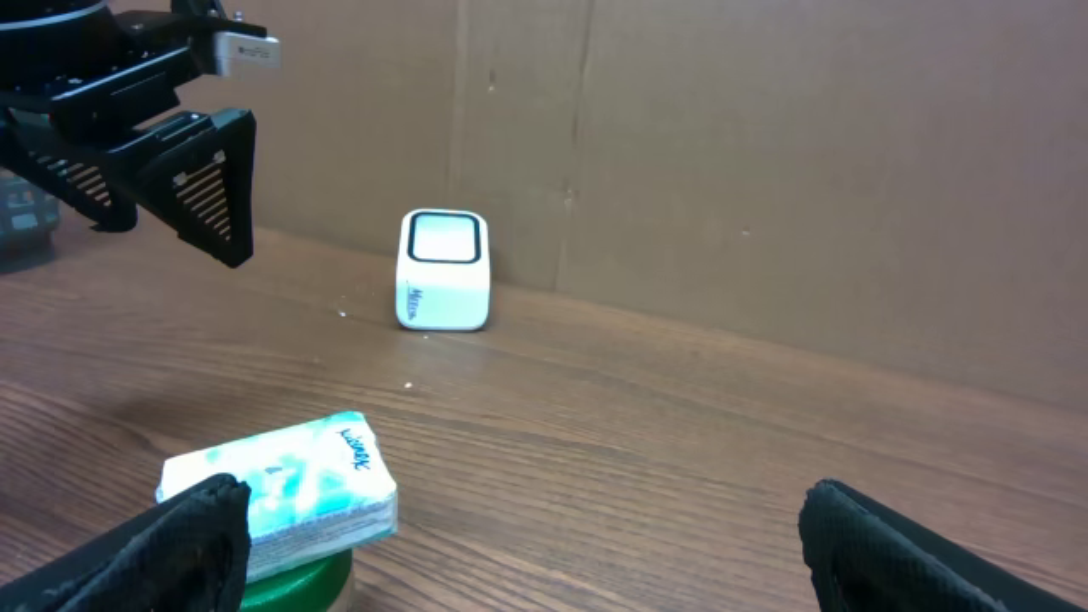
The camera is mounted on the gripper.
I'd like to know the distance between the tissue pack at x=281, y=485 and the scanner at x=444, y=269. (in m) Answer: 0.346
Is the breadth of the scanner at x=444, y=269 smaller than 0.16m? (Y/N) Answer: Y.
Which has the larger distance to the camera, the scanner at x=444, y=269 or the tissue pack at x=281, y=485? Answer: scanner
